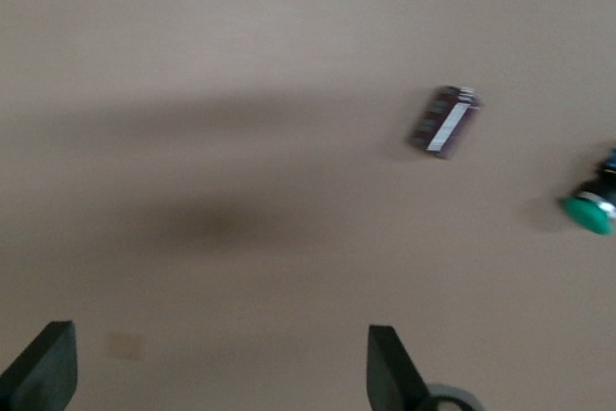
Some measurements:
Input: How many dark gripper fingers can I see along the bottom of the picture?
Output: Two
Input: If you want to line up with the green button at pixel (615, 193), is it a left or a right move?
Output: right
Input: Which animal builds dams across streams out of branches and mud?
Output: The beaver
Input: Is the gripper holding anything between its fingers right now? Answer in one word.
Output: No
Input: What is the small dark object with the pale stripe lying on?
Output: A plain beige surface
